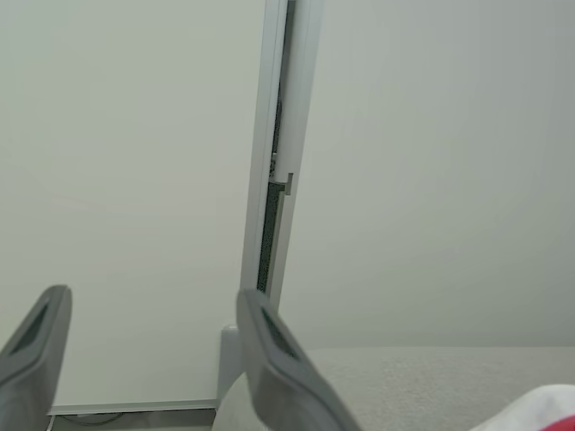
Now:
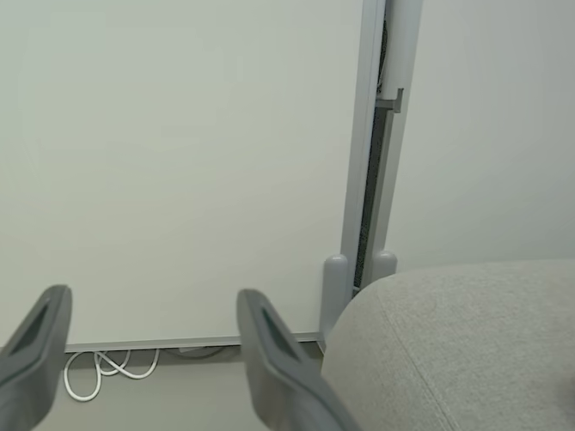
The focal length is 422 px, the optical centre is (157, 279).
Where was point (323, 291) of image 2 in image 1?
[220, 359]
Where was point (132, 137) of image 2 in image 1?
[30, 197]
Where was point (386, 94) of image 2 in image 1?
[278, 176]
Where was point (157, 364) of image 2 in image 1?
out of view
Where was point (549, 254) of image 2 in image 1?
[423, 329]
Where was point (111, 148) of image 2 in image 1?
[6, 206]
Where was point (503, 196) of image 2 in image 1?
[381, 276]
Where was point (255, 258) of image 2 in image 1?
[154, 325]
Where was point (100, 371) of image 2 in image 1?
out of view
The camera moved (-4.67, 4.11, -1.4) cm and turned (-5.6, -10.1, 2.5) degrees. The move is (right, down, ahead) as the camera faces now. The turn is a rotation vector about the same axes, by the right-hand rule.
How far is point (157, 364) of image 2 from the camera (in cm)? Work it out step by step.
Match in image 1: out of view, so can't triangulate
Estimated depth: about 89.5 cm
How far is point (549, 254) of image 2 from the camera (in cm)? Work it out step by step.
Match in image 1: (423, 329)
Lens distortion: too large to triangulate
Estimated depth: about 69.2 cm
